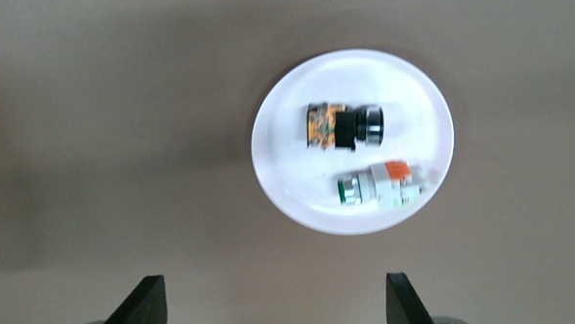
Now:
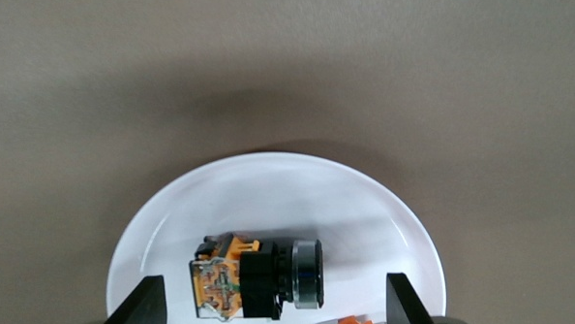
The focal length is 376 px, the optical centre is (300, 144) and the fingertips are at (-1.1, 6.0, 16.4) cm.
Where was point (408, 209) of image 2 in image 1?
[438, 91]
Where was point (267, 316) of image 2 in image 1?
[349, 147]
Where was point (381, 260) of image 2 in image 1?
[416, 126]
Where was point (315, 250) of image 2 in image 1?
[379, 113]
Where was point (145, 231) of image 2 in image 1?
[277, 96]
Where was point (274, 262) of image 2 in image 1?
[355, 118]
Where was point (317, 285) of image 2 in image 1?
[380, 131]
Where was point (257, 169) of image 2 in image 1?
[348, 61]
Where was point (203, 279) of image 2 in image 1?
[314, 124]
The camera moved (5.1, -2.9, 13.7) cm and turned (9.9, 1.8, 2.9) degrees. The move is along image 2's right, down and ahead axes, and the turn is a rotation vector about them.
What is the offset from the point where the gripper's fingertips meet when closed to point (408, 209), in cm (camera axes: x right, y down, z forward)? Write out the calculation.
Same point in image 1: (438, 91)
Lens distortion: small
With the camera's turn undone = (438, 91) rotated by (-9.9, -1.8, -2.9) degrees = (422, 150)
Parallax in y = 150 - 209 = -59 px
Pixels from centre = 150 - 144 = 6 px
Depth = (focal length * move down - pixels from centre * move ahead) / parallax = (376 * (-2.9) - 6 * 13.7) / (-59) = (-1090.4 - 82.2) / (-59) = -1172.6 / (-59) = 19.9 cm
Right of the camera = (x - centre x) * depth / focal length = (408 - 300) * 19.9 / 376 = 5.7 cm
Down from the camera = (y - centre y) * depth / focal length = (209 - 144) * 19.9 / 376 = 3.4 cm
Offset = (right, down, depth) - fingertips = (5.7, 3.4, 19.9) - (-1.1, 6.0, 16.4) = (6.8, -2.6, 3.5) cm
Between the fingers? no
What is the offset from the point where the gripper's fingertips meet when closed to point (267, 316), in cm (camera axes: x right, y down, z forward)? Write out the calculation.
Same point in image 1: (349, 147)
Lens distortion: small
With the camera's turn undone = (349, 147) rotated by (-9.9, -1.8, -2.9) degrees = (339, 210)
Parallax in y = 210 - 316 = -106 px
Pixels from centre = 210 - 144 = 66 px
Depth = (focal length * move down - pixels from centre * move ahead) / parallax = (376 * (-2.9) - 66 * 13.7) / (-106) = (-1090.4 - 904.2) / (-106) = -1994.6 / (-106) = 18.8 cm
Right of the camera = (x - centre x) * depth / focal length = (267 - 300) * 18.8 / 376 = -1.6 cm
Down from the camera = (y - centre y) * depth / focal length = (316 - 144) * 18.8 / 376 = 8.6 cm
Offset = (right, down, depth) - fingertips = (-1.6, 8.6, 18.8) - (-1.1, 6.0, 16.4) = (-0.5, 2.6, 2.4) cm
Between the fingers? no
